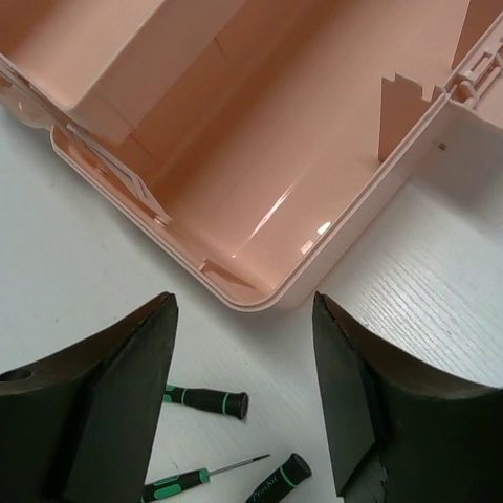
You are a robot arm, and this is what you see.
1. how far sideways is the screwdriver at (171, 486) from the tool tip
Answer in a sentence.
The left/right gap between the gripper fingers and the screwdriver at (171, 486) measures 0.059 m left.
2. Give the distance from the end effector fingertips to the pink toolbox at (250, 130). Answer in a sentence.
The pink toolbox is located 0.263 m from the end effector's fingertips.
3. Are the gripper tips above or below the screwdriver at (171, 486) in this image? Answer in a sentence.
The gripper tips appear above the screwdriver at (171, 486) in the image.
